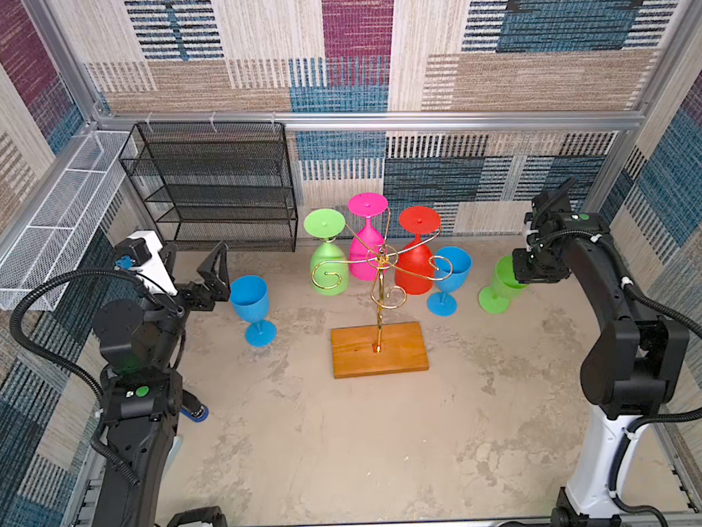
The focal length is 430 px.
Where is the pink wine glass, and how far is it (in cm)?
(368, 253), 76.8 cm
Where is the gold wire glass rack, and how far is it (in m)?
(325, 272), 0.841 m
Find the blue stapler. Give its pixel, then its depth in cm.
(191, 406), 87.5 cm
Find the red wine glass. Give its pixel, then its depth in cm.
(414, 266), 84.0 cm
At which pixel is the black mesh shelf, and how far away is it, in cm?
(203, 181), 110.5 cm
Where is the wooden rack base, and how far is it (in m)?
(370, 349), 0.989 m
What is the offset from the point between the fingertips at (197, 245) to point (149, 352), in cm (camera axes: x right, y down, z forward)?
-1.0, 14.7, -13.6
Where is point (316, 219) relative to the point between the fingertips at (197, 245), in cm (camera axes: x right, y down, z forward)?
17.8, -5.8, 11.7
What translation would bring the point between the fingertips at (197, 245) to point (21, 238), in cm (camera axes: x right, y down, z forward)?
-29.2, -1.2, 2.0
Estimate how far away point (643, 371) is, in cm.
55.9
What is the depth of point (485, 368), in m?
0.973
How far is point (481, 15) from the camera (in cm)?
81.0
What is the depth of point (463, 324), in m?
1.042
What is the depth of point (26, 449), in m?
0.749
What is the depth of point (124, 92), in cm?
91.1
